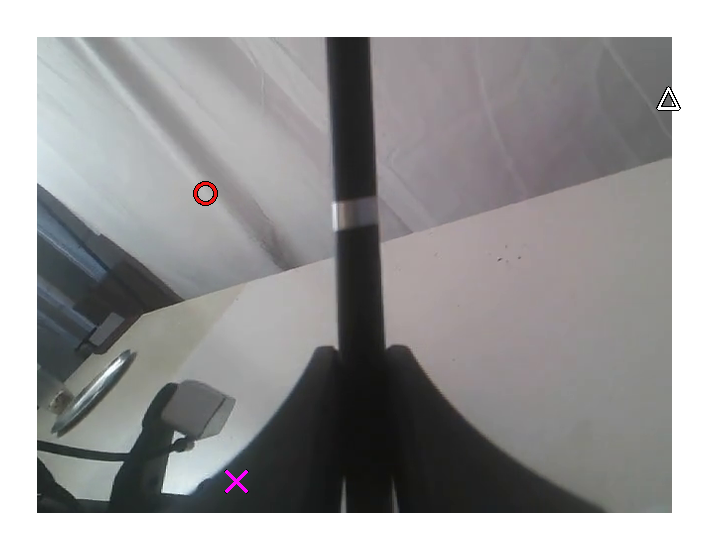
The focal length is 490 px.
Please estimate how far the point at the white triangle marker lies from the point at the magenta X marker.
~48.5 centimeters
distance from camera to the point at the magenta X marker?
~6.8 centimeters
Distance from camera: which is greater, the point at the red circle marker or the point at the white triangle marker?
The point at the red circle marker
